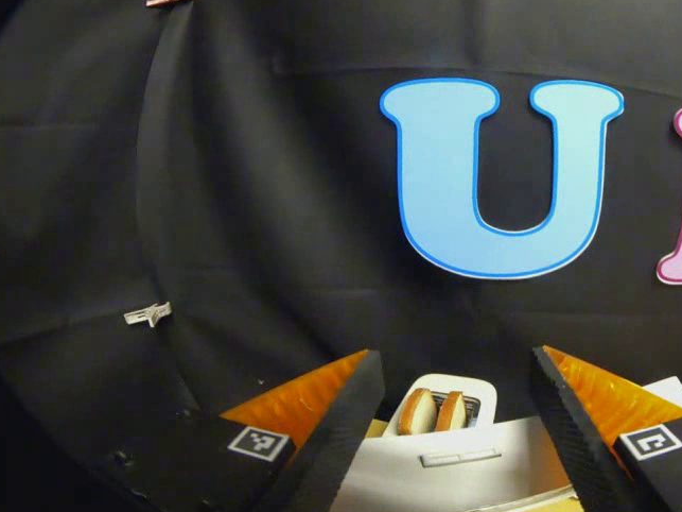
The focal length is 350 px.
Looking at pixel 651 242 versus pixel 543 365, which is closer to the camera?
pixel 543 365

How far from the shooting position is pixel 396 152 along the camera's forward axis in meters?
0.427

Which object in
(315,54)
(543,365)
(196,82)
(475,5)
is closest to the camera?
(543,365)

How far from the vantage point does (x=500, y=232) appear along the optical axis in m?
0.398

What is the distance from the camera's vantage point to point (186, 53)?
522mm

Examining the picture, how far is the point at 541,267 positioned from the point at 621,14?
0.435 metres

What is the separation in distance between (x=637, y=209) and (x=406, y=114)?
34.5cm

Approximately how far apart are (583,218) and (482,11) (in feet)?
1.162

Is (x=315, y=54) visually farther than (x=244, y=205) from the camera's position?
No

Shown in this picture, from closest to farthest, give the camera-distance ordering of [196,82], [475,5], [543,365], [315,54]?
[543,365] → [475,5] → [315,54] → [196,82]

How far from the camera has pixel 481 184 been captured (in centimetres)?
39.2

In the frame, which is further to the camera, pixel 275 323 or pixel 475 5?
pixel 275 323

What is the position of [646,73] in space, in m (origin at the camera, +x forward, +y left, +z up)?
(0.239, -0.374, 0.265)

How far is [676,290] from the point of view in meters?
0.304

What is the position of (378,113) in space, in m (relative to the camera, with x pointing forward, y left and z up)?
(0.419, -0.041, 0.216)

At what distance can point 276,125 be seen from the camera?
0.491 meters

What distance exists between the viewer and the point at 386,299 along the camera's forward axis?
20.01 inches

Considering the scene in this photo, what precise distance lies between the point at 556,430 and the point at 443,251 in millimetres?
365

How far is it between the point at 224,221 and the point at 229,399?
46.9 cm

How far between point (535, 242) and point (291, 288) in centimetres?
38.6

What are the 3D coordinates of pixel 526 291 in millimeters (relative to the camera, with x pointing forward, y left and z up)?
(406, -245, -61)

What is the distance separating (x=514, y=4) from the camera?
0.288 metres

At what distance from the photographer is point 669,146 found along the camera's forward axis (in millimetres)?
258
